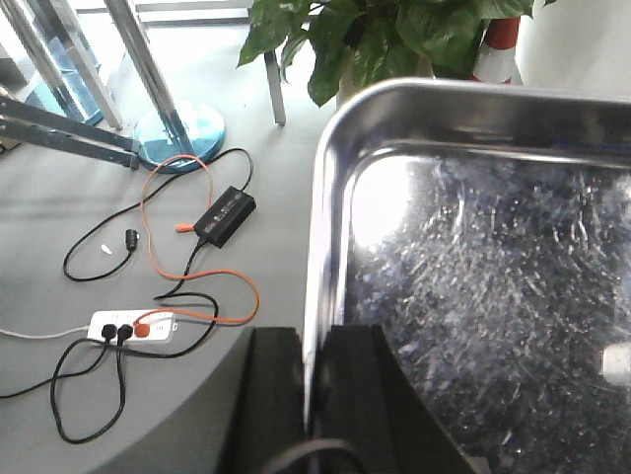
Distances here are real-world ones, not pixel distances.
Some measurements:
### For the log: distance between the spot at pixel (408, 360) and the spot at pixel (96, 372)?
About 1168mm.

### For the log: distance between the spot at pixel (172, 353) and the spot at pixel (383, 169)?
About 1216mm.

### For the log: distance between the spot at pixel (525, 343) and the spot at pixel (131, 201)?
About 1451mm.

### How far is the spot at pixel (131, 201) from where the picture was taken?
1486mm, roughly.

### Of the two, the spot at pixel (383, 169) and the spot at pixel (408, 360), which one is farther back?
The spot at pixel (383, 169) lies farther out.

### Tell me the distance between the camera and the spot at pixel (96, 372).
The depth is 1159mm.

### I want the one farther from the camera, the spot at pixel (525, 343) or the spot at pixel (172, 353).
The spot at pixel (172, 353) lies farther out.

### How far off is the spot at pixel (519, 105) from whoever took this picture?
Somewhere near 174mm.

